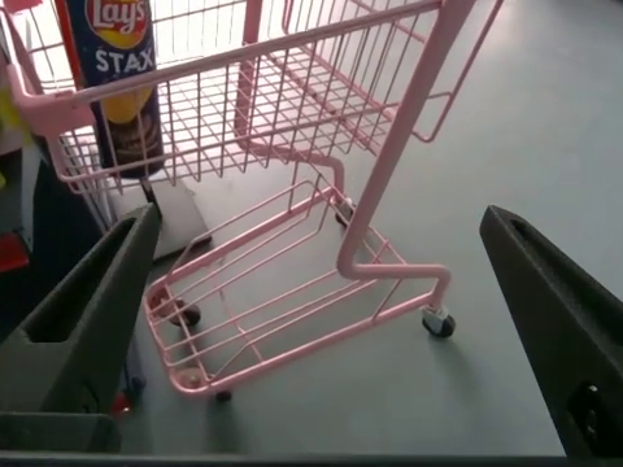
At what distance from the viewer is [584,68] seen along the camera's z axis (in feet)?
6.308

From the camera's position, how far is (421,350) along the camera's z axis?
1016 millimetres

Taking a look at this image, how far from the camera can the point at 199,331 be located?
98.0 cm

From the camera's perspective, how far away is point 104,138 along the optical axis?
15.00 inches

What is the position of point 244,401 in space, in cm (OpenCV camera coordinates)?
(-14.5, 36.0, 90.0)

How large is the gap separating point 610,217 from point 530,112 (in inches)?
21.32

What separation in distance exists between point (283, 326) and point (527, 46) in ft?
6.066

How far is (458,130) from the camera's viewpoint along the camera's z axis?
5.234ft

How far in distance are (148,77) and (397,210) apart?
41.90 inches

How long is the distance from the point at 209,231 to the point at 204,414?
51.3cm

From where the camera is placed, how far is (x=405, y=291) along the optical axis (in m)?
1.092

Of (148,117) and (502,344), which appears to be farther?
(502,344)

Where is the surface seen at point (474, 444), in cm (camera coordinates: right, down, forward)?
(33.3, 43.5, 89.6)

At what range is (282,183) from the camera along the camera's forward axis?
1.354 m

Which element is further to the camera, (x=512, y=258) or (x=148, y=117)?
(x=148, y=117)

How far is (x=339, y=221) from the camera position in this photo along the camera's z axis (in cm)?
122.5

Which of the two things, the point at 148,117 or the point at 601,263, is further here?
the point at 601,263

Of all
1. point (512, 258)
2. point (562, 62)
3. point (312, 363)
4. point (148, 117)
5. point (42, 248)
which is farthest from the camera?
point (562, 62)

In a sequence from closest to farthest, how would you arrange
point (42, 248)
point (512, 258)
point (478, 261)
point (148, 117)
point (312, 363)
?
1. point (512, 258)
2. point (148, 117)
3. point (42, 248)
4. point (312, 363)
5. point (478, 261)

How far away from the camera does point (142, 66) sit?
35.2cm

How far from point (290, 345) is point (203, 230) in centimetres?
43.7

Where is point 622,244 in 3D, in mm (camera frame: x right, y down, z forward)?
(892, 32, 1281)

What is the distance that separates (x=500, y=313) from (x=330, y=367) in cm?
46.1
